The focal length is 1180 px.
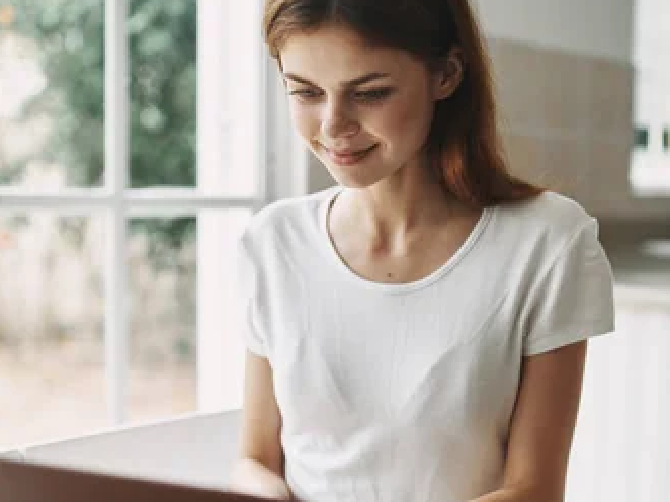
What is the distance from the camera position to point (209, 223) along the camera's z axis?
6.65ft

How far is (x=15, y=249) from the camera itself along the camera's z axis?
69.1 inches

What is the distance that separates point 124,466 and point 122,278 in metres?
0.55

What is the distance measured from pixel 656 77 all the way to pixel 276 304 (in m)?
2.09

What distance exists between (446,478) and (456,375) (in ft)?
0.35

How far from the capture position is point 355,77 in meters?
1.02

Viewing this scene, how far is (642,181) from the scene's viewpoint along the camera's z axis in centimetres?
302

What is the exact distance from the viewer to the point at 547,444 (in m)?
1.10

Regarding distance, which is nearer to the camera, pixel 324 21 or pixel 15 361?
pixel 324 21

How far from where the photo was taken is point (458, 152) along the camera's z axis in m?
1.19

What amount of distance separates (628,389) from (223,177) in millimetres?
814

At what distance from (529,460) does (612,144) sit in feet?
5.95

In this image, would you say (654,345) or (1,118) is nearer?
(1,118)

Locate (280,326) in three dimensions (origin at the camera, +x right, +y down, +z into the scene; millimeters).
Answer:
(-56, 78, 1206)

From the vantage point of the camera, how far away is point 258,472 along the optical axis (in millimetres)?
1183

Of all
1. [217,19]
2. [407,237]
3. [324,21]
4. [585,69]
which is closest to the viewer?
[324,21]

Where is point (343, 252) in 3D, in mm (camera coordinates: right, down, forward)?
(9, 1, 1224)

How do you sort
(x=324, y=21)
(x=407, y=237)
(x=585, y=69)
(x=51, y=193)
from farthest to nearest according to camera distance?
1. (x=585, y=69)
2. (x=51, y=193)
3. (x=407, y=237)
4. (x=324, y=21)

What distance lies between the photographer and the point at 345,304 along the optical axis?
1177 mm

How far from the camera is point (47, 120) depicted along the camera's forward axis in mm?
1821

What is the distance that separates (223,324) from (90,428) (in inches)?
12.9

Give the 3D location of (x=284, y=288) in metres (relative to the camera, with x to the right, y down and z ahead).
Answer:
(-0.05, 0.04, 1.22)

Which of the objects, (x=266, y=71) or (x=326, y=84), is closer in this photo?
(x=326, y=84)
